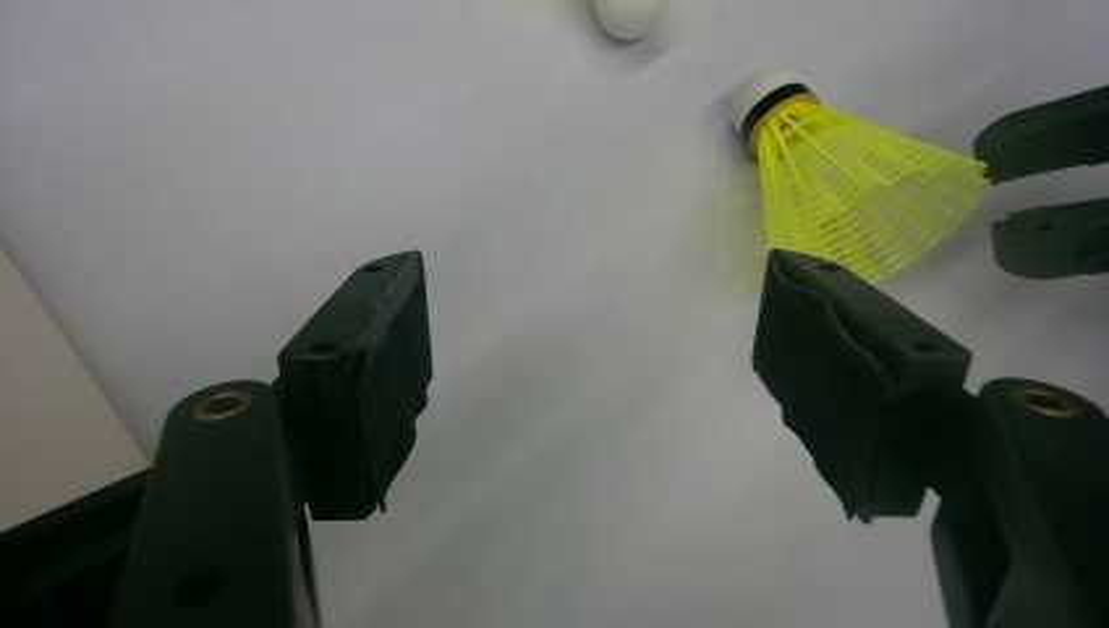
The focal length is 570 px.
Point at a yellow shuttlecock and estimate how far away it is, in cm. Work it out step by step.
Pixel: (872, 192)
Edge pixels: (750, 145), (946, 237)
Apparent size = √((946 - 750)² + (237 - 145)²) = 217 px
Real size ≈ 7.0 cm
Depth = focal length × real size / apparent size = 570 × 7.0 / 217 = 18.4 cm
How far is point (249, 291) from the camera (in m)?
0.182
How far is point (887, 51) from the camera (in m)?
0.241
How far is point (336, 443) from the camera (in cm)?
7.5
